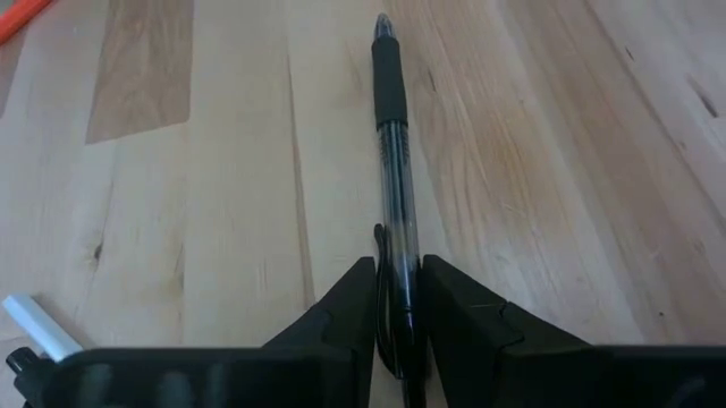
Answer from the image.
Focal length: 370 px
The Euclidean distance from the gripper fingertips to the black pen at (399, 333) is 0.02 m.
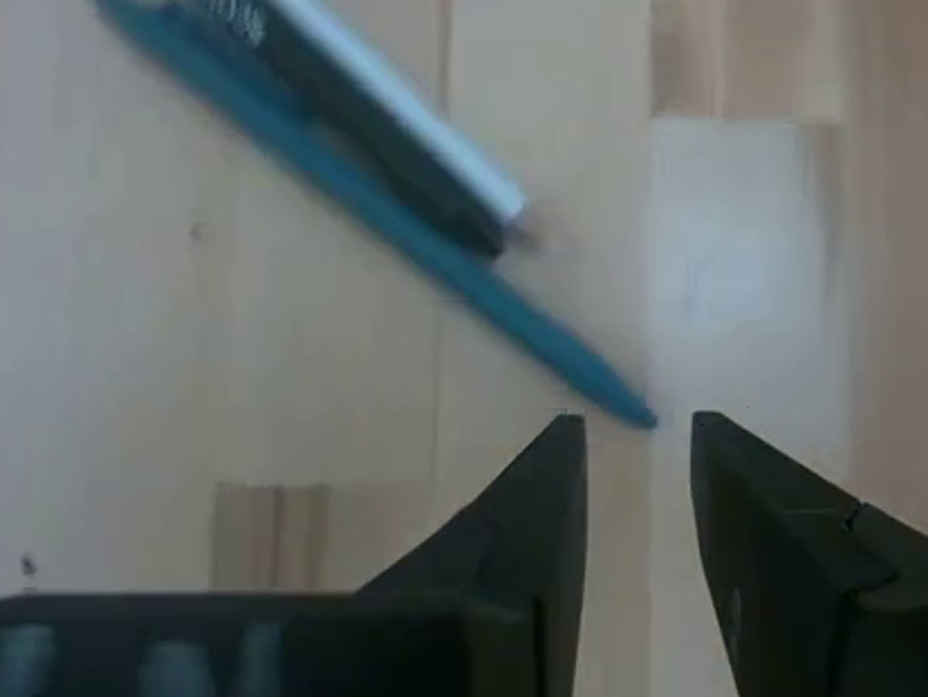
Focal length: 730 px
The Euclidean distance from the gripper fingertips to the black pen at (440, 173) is 0.07 m.
